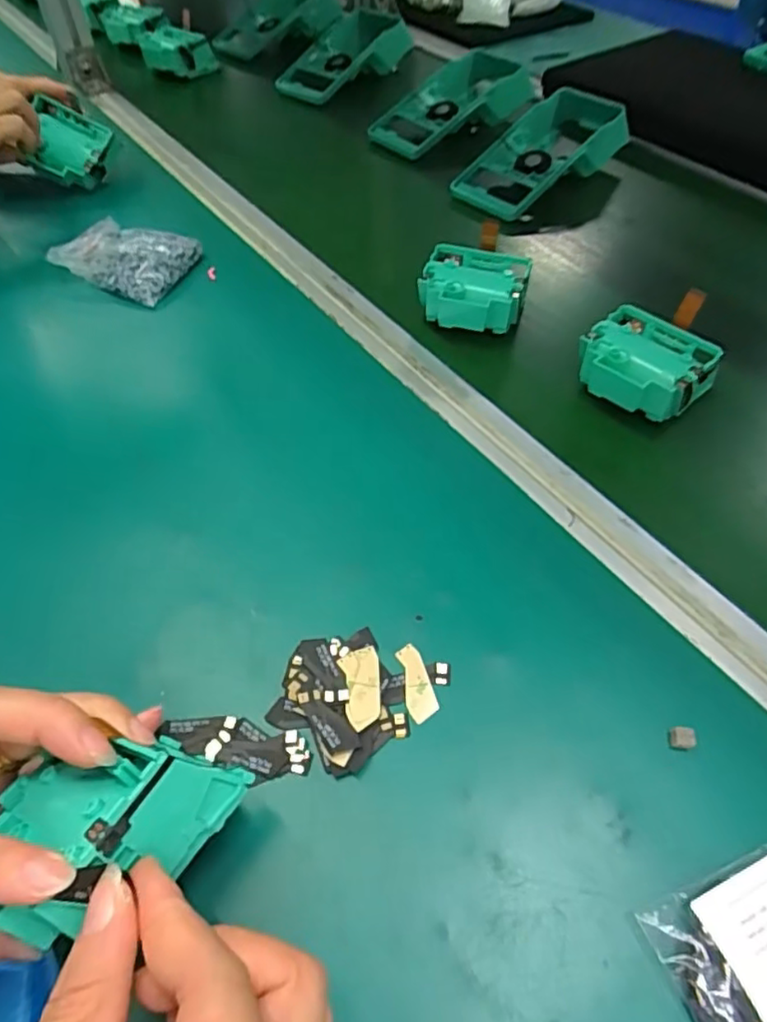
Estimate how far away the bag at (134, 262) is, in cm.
51.3
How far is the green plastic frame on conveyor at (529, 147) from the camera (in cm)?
59.9
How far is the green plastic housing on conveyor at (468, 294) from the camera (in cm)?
46.0
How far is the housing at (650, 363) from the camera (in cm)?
40.3
